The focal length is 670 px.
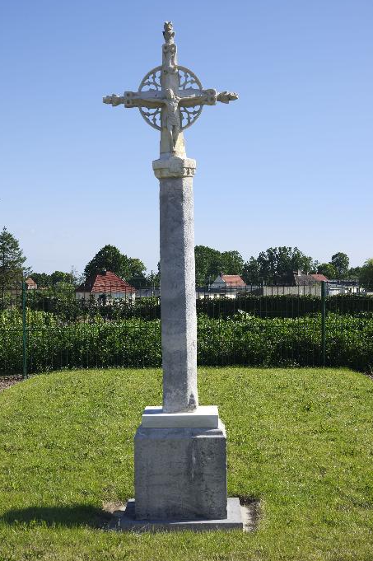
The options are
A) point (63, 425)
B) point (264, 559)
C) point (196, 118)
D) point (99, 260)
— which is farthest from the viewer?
point (99, 260)

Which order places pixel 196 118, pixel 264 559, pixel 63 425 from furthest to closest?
pixel 63 425 > pixel 196 118 > pixel 264 559

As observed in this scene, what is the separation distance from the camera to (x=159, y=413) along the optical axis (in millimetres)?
5575

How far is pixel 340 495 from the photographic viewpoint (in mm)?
6234

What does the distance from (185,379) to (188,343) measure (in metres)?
0.30

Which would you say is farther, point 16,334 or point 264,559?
point 16,334

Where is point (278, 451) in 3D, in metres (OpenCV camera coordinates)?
(1.07, 1.99, 7.77)

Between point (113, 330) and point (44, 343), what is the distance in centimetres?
161

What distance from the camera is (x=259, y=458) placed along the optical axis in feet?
24.6

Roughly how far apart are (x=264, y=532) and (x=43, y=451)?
11.6 ft

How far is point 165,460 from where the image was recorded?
17.9 feet

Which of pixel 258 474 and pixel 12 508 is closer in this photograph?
pixel 12 508

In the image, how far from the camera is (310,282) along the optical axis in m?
18.7

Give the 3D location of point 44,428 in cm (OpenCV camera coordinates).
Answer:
(-196, 204, 914)

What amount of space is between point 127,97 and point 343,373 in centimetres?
981

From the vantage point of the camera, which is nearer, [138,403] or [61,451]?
[61,451]

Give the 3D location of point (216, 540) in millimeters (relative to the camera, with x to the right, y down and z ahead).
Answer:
(226, 1986, 5083)

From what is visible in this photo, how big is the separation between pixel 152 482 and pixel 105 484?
1315mm

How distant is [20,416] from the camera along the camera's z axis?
1000 centimetres

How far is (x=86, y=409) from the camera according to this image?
34.1 ft

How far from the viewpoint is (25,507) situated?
19.3 ft

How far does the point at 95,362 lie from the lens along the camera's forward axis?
50.5ft

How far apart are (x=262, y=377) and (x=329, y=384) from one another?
1416 mm
